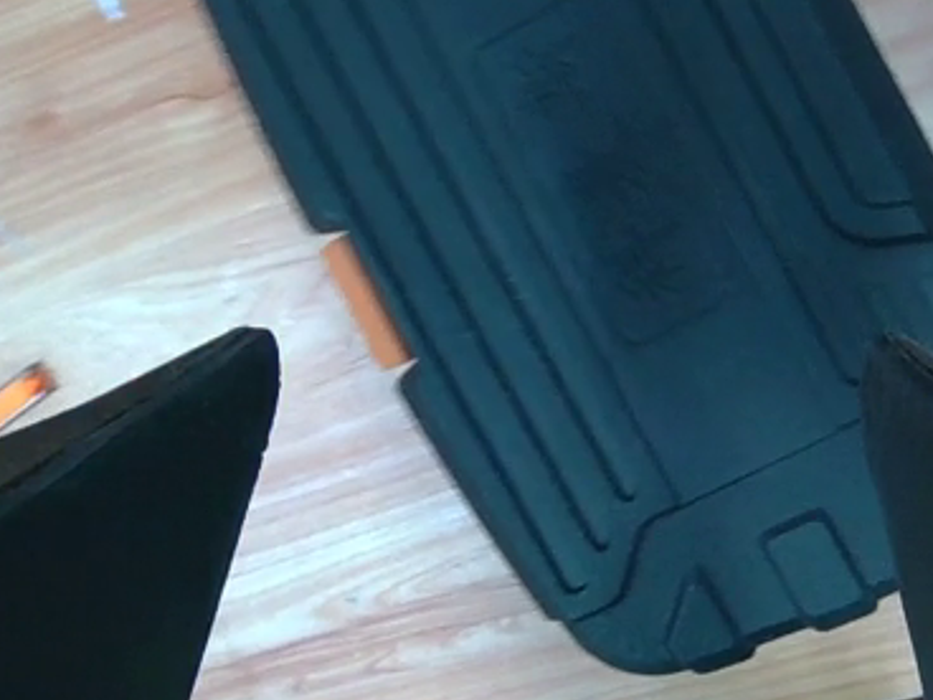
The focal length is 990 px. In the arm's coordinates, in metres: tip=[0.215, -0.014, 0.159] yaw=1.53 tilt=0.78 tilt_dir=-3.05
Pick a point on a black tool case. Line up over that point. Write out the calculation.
Black tool case: at (553, 57)
Where the gripper would land: (625, 278)
Offset right in the picture ≈ -0.016 m
Offset up in the picture ≈ 0.051 m
Picture right, in the arm's axes = (cos(yaw), sin(yaw)) = (cos(1.53), sin(1.53)) = (0.041, 0.999)
Picture up, in the arm's axes = (-sin(yaw), cos(yaw)) = (-0.999, 0.041)
Move = offset right × picture right + offset up × picture up = -0.016 × (0.041, 0.999) + 0.051 × (-0.999, 0.041) = (-0.052, -0.014) m
New position = tip + move = (0.215, -0.014) + (-0.052, -0.014) = (0.163, -0.028) m
Distance to move = √((-0.052)² + (-0.014)²) = 0.054 m
Lined up to begin with (within 0.02 m)? 0.054 ≥ 0.02, so no
